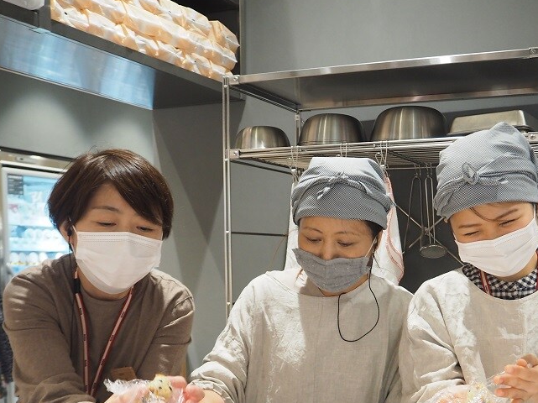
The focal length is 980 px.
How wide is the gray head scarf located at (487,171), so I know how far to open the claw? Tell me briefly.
0.17 m or so.

